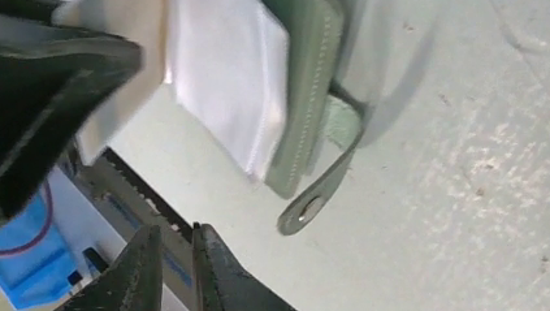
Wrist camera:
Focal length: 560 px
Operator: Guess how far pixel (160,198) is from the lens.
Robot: About 39.3 centimetres from the camera.
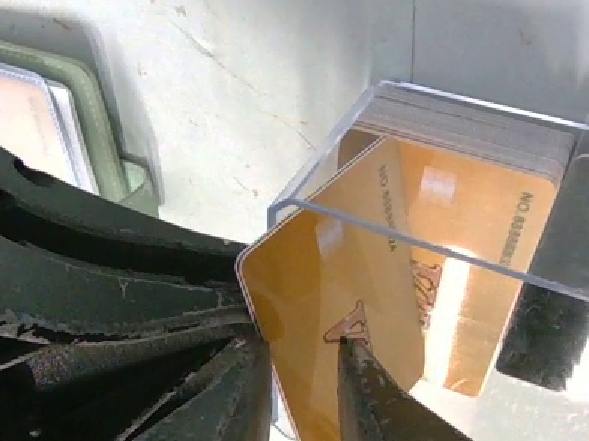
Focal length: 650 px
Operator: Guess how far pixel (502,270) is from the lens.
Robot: About 16.1 centimetres from the camera.
